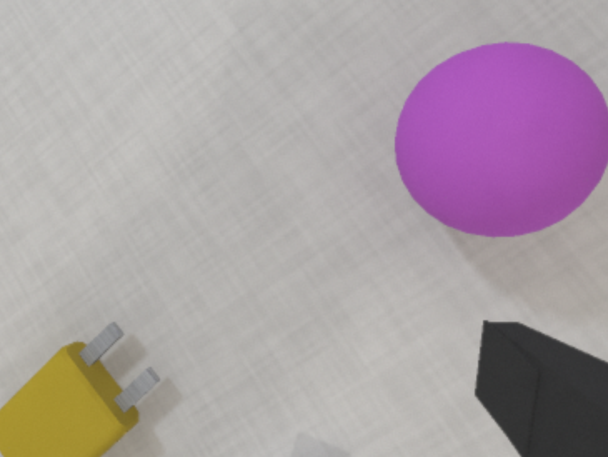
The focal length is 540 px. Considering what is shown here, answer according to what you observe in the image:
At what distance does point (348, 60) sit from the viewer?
199 millimetres

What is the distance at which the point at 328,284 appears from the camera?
20.0 centimetres

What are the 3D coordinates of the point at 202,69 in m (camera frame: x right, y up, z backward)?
(-0.040, 0.063, -0.206)

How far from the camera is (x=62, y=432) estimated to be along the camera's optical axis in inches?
7.64

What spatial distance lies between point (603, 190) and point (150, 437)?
18.1 centimetres

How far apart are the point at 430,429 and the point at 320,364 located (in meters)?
0.041

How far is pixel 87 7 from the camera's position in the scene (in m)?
0.212

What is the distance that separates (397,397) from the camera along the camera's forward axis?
0.648ft

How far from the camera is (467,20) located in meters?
0.194

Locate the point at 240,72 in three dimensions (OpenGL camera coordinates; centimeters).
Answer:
(-2.4, 6.0, -20.4)

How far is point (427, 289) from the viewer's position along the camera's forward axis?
0.644 feet

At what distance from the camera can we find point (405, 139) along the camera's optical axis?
0.158 metres
